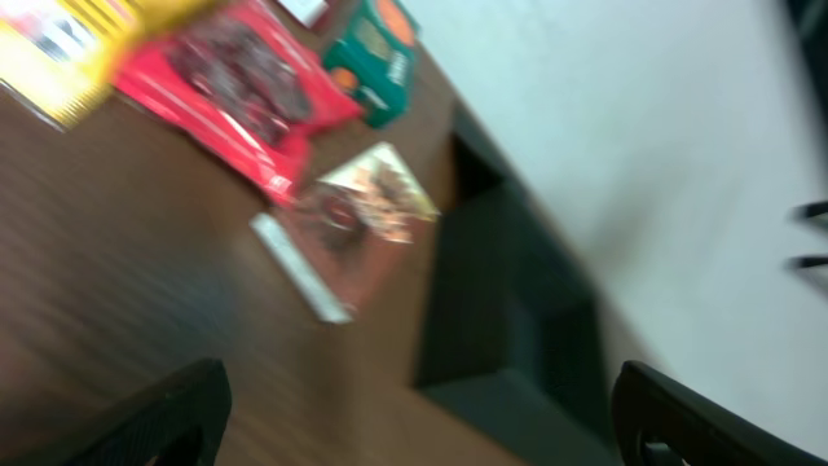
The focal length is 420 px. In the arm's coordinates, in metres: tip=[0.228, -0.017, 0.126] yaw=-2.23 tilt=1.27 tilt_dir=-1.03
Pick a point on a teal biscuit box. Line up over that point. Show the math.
Teal biscuit box: at (369, 60)
Going straight down, the gripper lands at: (153, 450)
Error right in the picture ≈ 0.045 m
Error up in the picture ≈ 0.290 m
Picture right, in the arm's axes = (cos(yaw), sin(yaw)) = (cos(-2.23), sin(-2.23)) = (-0.612, -0.790)
Picture up, in the arm's axes = (-sin(yaw), cos(yaw)) = (0.790, -0.612)
Move = error right × picture right + error up × picture up = 0.045 × (-0.612, -0.790) + 0.290 × (0.790, -0.612) = (0.202, -0.213) m
New position = tip + move = (0.228, -0.017) + (0.202, -0.213) = (0.430, -0.230) m
Distance to move = √(0.202² + (-0.213)²) = 0.294 m
Lined up to begin with (within 0.02 m)? 0.294 ≥ 0.02, so no
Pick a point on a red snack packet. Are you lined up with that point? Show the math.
Red snack packet: at (225, 78)
Going straight down, the gripper lands at: (153, 450)
Error right in the picture ≈ -0.041 m, ignoring height (the point only appears right of the landing spot because of the viewpoint)
Error up in the picture ≈ 0.180 m
Picture right, in the arm's axes = (cos(yaw), sin(yaw)) = (cos(-2.23), sin(-2.23)) = (-0.612, -0.790)
Picture up, in the arm's axes = (-sin(yaw), cos(yaw)) = (0.790, -0.612)
Move = error right × picture right + error up × picture up = -0.041 × (-0.612, -0.790) + 0.180 × (0.790, -0.612) = (0.167, -0.078) m
New position = tip + move = (0.228, -0.017) + (0.167, -0.078) = (0.395, -0.095) m
Distance to move = √(0.167² + (-0.078)²) = 0.184 m
Lined up (within 0.02 m)? 0.184 ≥ 0.02, so no
